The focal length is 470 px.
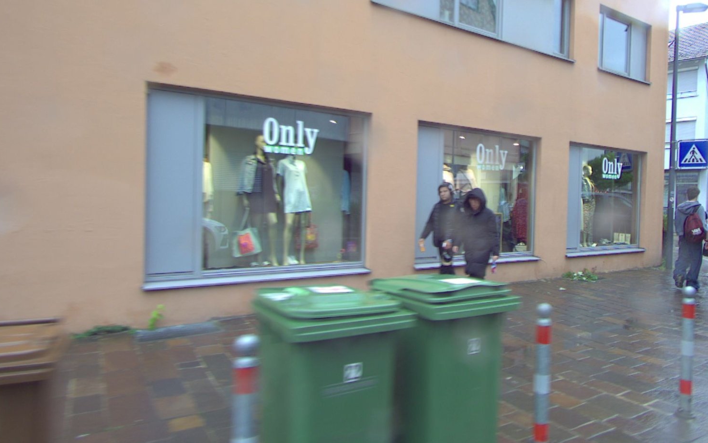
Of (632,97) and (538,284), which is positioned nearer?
(538,284)

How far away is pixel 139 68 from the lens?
530 cm

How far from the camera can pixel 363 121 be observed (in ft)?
22.7

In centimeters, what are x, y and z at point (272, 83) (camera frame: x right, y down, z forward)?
(-103, -171, 609)

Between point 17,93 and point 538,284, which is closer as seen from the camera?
point 17,93

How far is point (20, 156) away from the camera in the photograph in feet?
16.0

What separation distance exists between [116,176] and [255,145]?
196 cm

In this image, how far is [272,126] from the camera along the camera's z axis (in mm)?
6296

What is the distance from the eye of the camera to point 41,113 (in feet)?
16.0

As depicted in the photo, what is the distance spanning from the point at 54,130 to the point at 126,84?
2.74 ft

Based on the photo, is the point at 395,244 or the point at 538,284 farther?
the point at 538,284

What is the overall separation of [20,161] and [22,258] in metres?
0.92

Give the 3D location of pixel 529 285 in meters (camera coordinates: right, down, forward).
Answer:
(3.29, 1.13, 8.65)

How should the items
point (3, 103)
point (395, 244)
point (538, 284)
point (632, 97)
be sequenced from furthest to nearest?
point (632, 97) → point (538, 284) → point (395, 244) → point (3, 103)

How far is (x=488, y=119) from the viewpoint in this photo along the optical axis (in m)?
8.12

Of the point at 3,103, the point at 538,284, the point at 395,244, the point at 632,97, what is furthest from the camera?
the point at 632,97

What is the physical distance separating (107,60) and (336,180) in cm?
354

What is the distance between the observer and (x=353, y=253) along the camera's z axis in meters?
7.13

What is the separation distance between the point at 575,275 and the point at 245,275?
6.53 m

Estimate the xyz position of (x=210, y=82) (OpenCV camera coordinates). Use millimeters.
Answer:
(-1711, -1610, 5736)

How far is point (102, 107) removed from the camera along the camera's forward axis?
517cm

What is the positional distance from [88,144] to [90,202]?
1.94ft

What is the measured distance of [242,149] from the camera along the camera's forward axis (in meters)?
6.84
